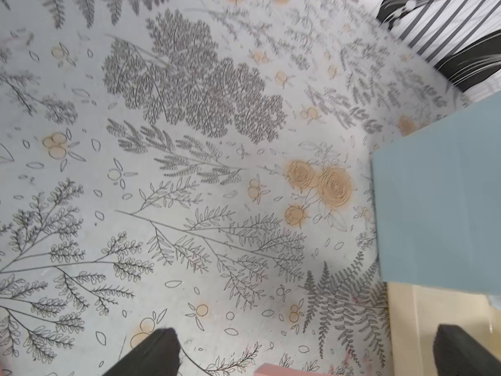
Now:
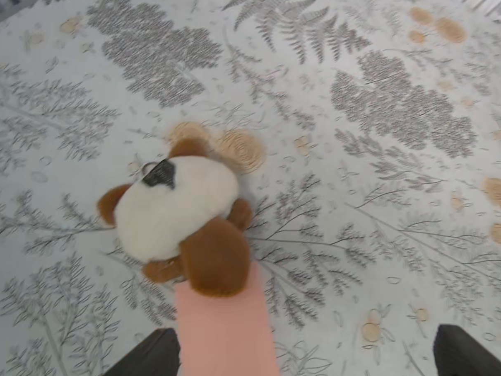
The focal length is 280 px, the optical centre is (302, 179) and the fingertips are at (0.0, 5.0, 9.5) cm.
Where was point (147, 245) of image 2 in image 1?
out of view
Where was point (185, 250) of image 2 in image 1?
out of view
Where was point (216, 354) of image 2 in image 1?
out of view
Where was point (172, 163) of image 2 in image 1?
out of view
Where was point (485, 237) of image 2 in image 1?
[279, 221]
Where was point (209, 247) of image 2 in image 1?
out of view
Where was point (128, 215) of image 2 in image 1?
out of view
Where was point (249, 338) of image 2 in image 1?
out of view
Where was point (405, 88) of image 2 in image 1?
[209, 62]
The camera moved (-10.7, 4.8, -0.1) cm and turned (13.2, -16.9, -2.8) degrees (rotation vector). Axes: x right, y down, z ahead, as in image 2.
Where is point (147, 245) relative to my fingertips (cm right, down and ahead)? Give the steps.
In image 1: out of view, so can't triangulate
Estimated depth: about 15.7 cm
Right of the camera: about -8.7 cm
Down from the camera: about 3.5 cm
From the fingertips = (right, down, depth) - fingertips = (-8.7, 3.5, 15.7) - (0.0, 5.0, 9.5) = (-8.7, -1.5, 6.2) cm
Between the fingers? no
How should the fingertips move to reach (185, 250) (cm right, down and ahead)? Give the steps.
In image 1: out of view, so can't triangulate
Estimated depth: about 15.9 cm
Right of the camera: about -6.6 cm
Down from the camera: about 3.8 cm
From the fingertips = (right, down, depth) - fingertips = (-6.6, 3.8, 15.9) - (0.0, 5.0, 9.5) = (-6.6, -1.2, 6.4) cm
Between the fingers? no
